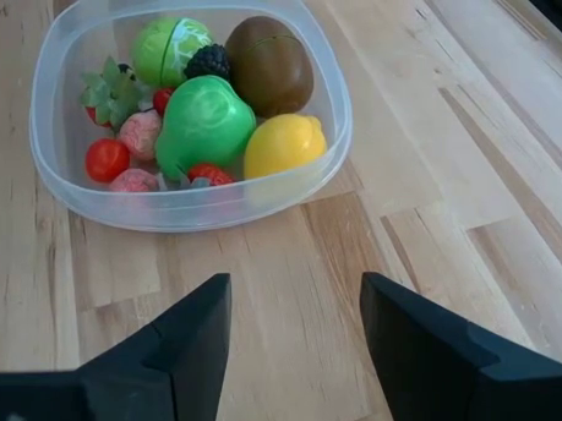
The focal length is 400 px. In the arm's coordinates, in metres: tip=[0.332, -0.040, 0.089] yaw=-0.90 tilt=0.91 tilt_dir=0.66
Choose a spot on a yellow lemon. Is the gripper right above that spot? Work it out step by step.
Yellow lemon: at (287, 142)
Going straight down, the gripper lands at: (280, 367)
Offset right in the image ≈ 0.003 m
Offset up in the image ≈ 0.101 m
Image right, in the arm's axes = (cos(yaw), sin(yaw)) = (cos(-0.90), sin(-0.90)) = (0.622, -0.783)
Image up, in the arm's axes = (-sin(yaw), cos(yaw)) = (0.783, 0.622)
Move = offset right × image right + offset up × image up = 0.003 × (0.622, -0.783) + 0.101 × (0.783, 0.622) = (0.081, 0.060) m
Target = tip + move = (0.332, -0.040) + (0.081, 0.060) = (0.413, 0.020) m
Distance to move = √(0.081² + 0.060²) = 0.101 m
Lined up (within 0.02 m)? 0.101 ≥ 0.02, so no
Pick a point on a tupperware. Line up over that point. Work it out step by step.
Tupperware: at (93, 31)
Going straight down, the gripper lands at: (280, 367)
Offset right in the image ≈ -0.119 m
Offset up in the image ≈ 0.194 m
Image right, in the arm's axes = (cos(yaw), sin(yaw)) = (cos(-0.90), sin(-0.90)) = (0.622, -0.783)
Image up, in the arm's axes = (-sin(yaw), cos(yaw)) = (0.783, 0.622)
Move = offset right × image right + offset up × image up = -0.119 × (0.622, -0.783) + 0.194 × (0.783, 0.622) = (0.078, 0.214) m
Target = tip + move = (0.332, -0.040) + (0.078, 0.214) = (0.410, 0.174) m
Distance to move = √(0.078² + 0.214²) = 0.228 m
Lined up already (within 0.02 m)? 0.228 ≥ 0.02, so no
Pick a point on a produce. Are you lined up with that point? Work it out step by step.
Produce: at (268, 55)
Going straight down, the gripper lands at: (280, 367)
Offset right in the image ≈ -0.008 m
Offset up in the image ≈ 0.159 m
Image right, in the arm's axes = (cos(yaw), sin(yaw)) = (cos(-0.90), sin(-0.90)) = (0.622, -0.783)
Image up, in the arm's axes = (-sin(yaw), cos(yaw)) = (0.783, 0.622)
Move = offset right × image right + offset up × image up = -0.008 × (0.622, -0.783) + 0.159 × (0.783, 0.622) = (0.120, 0.105) m
Target = tip + move = (0.332, -0.040) + (0.120, 0.105) = (0.452, 0.065) m
Distance to move = √(0.120² + 0.105²) = 0.159 m
Lined up (within 0.02 m)? 0.159 ≥ 0.02, so no
